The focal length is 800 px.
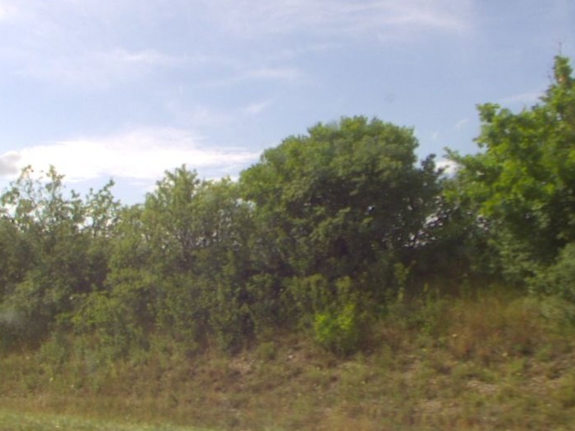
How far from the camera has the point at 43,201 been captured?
2763 centimetres

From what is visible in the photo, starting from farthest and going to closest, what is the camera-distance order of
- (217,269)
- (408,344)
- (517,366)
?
(217,269) → (408,344) → (517,366)

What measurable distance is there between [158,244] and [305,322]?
19.1 feet

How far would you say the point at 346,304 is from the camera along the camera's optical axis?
17.2m

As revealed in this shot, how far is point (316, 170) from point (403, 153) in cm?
208

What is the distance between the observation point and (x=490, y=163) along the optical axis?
58.7 feet

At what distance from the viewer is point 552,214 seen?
51.3 feet

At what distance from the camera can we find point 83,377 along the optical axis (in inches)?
758

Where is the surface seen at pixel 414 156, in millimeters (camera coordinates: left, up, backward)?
(-2985, 1317, -20045)

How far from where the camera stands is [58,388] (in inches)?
745

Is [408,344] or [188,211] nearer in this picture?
[408,344]

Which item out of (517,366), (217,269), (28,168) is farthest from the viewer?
(28,168)

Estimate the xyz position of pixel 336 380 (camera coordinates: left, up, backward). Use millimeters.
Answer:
(-965, -3156, -15884)

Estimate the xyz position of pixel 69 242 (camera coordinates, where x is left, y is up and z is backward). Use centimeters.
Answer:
(657, -73, -2366)

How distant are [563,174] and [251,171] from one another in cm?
755

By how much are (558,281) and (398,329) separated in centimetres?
326

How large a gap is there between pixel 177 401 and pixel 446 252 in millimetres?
6681

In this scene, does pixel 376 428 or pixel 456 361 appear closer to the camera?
pixel 376 428

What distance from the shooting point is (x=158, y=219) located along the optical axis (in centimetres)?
2279

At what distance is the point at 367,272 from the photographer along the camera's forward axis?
1816 centimetres

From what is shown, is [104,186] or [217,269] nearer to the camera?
[217,269]

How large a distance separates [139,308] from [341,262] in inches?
239

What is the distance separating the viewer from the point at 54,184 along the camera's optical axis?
2465 cm
